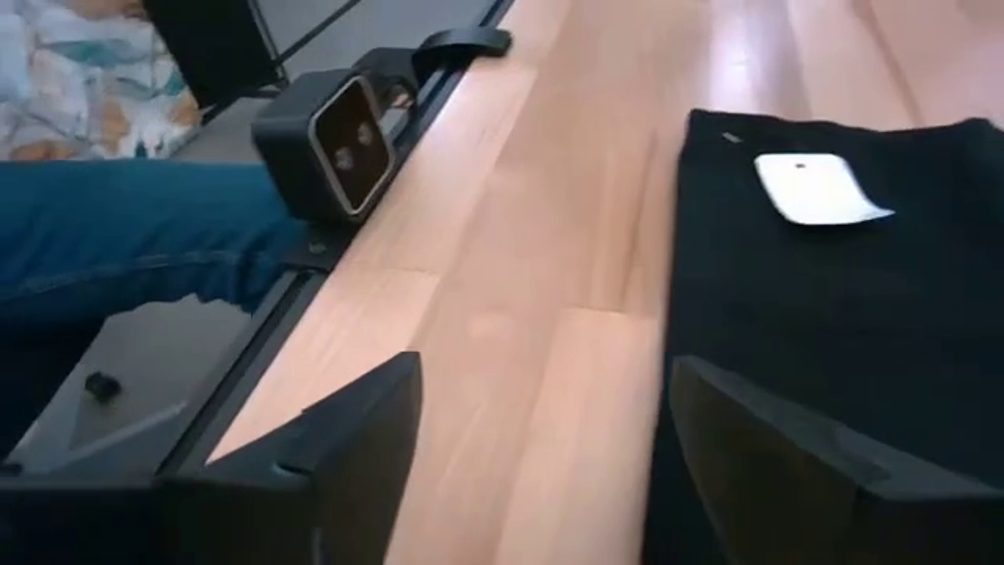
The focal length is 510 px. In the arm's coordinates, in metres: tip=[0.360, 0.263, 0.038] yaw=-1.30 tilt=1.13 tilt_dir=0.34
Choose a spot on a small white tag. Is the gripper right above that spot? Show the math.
Small white tag: pixel (810, 182)
Going straight down, the gripper lands at: (566, 460)
Offset right in the image ~ 0.105 m
Offset up in the image ~ 0.106 m
Image right, in the arm's axes = (cos(yaw), sin(yaw)) = (cos(-1.30), sin(-1.30)) = (0.267, -0.964)
Image up, in the arm's axes = (-sin(yaw), cos(yaw)) = (0.964, 0.267)
Move = offset right * image right + offset up * image up = 0.105 * (0.267, -0.964) + 0.106 * (0.964, 0.267) = (0.130, -0.073) m
Target = tip + move = (0.360, 0.263) + (0.130, -0.073) = (0.490, 0.190) m
Distance to move = sqrt(0.130**2 + (-0.073)**2) = 0.149 m
Lined up (within 0.02 m)? 0.149 >= 0.02, so no
